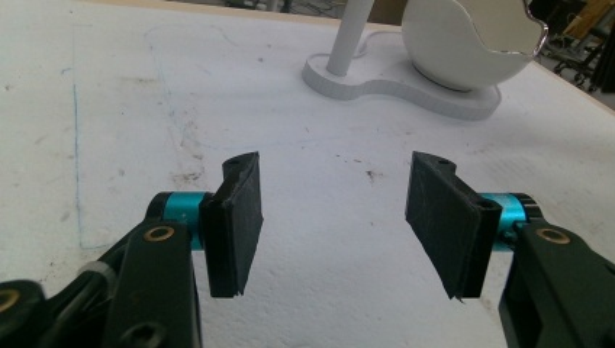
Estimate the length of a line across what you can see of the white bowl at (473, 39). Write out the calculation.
Actual size ≈ 12.7 cm
Opposite edges: (405, 45), (541, 45)
Size in the image = 541 - 405 = 136 px
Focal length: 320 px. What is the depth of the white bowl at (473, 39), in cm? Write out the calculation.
Depth = focal length * actual size / size in the image = 320 * 12.7 / 136 = 29.9 cm
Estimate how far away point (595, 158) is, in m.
0.34
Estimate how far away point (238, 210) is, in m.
0.08
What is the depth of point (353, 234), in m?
0.18
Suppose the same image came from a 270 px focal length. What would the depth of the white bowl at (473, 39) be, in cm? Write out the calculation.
Depth = focal length * actual size / size in the image = 270 * 12.7 / 136 = 25.2 cm
